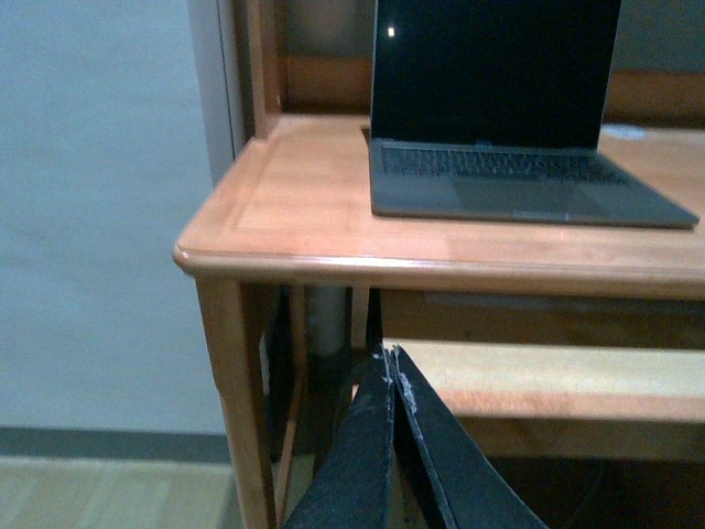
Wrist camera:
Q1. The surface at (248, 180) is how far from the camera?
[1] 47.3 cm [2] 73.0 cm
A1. 1

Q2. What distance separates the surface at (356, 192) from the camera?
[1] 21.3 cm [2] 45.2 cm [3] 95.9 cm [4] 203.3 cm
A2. 2

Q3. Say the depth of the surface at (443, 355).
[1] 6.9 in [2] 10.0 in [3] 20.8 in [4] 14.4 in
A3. 4

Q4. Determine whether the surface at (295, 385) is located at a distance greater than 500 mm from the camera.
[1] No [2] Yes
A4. 2

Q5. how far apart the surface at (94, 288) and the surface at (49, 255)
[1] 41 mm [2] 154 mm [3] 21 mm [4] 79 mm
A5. 4

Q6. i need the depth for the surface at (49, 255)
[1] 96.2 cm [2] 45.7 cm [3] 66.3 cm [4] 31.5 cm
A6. 3

